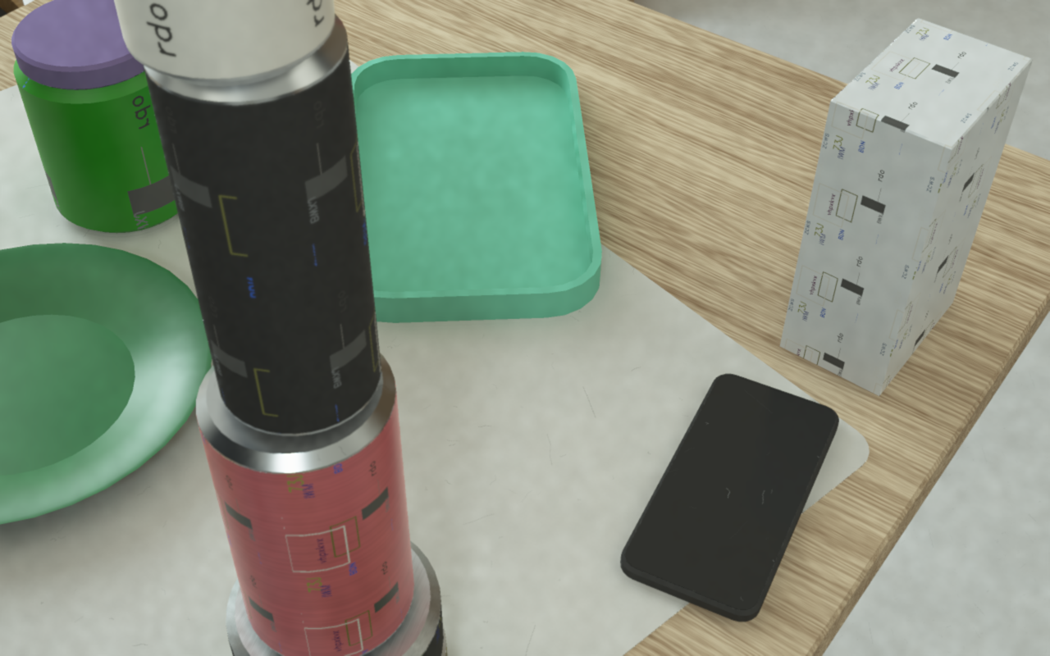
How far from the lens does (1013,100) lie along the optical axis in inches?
24.88

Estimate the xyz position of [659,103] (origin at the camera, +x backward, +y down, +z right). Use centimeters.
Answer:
(-87.9, -15.2, 9.1)

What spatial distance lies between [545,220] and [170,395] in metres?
0.249

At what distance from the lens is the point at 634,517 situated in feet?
2.066

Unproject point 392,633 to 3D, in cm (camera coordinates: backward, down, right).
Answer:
(-49.6, 11.7, -5.1)

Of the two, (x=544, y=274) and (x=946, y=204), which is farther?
(x=544, y=274)

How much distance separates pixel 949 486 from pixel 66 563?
1252 mm

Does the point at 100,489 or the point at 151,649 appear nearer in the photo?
the point at 151,649

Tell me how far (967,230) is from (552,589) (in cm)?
29.1

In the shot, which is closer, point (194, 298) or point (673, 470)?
point (673, 470)

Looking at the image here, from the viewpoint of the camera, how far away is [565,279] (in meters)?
0.747

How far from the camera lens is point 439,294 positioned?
2.342 ft

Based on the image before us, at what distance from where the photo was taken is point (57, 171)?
0.748 meters

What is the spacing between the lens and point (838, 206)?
0.632 metres

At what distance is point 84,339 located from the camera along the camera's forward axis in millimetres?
708

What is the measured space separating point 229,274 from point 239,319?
1.8 cm

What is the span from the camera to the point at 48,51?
27.79 inches
